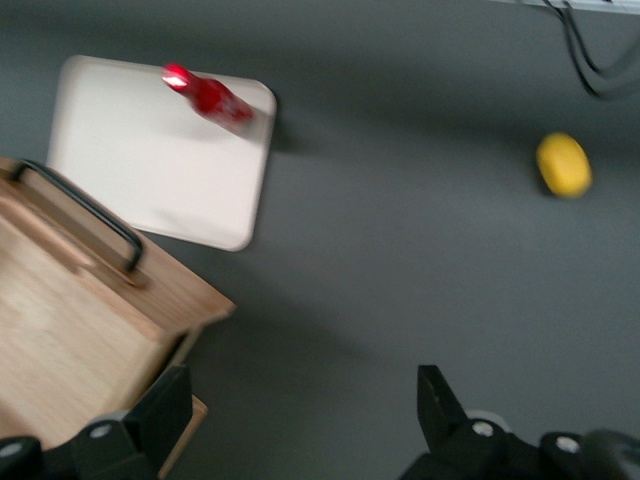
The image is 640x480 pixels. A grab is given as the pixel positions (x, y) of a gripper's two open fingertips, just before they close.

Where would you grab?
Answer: [[182, 106], [204, 71]]

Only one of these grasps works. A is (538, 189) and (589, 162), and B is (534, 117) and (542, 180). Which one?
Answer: A

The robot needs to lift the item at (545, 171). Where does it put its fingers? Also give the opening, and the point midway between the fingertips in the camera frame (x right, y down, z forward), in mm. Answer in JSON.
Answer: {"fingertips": [[528, 170], [591, 161]], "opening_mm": 82, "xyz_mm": [331, -104, 539]}

